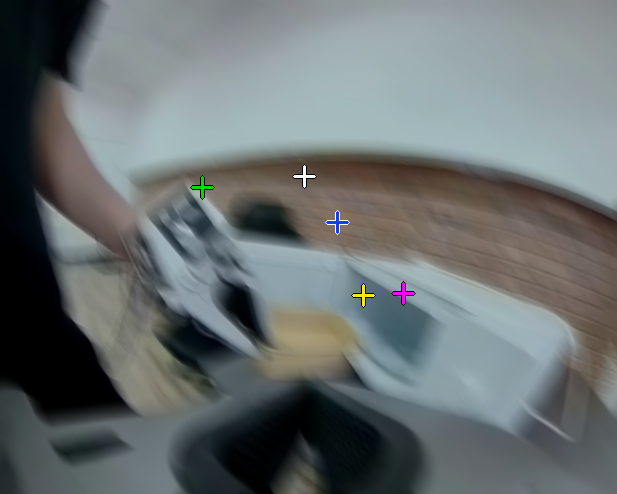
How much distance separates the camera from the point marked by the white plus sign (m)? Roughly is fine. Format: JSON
{"result_m": 1.18}
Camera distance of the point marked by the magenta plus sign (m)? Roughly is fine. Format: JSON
{"result_m": 0.32}
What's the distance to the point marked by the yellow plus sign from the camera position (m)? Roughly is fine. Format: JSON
{"result_m": 0.54}
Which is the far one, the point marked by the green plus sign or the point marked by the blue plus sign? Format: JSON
{"result": "point marked by the green plus sign"}
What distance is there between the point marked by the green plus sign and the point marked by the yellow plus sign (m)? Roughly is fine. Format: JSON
{"result_m": 1.77}
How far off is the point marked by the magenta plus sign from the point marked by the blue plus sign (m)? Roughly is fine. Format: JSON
{"result_m": 0.78}
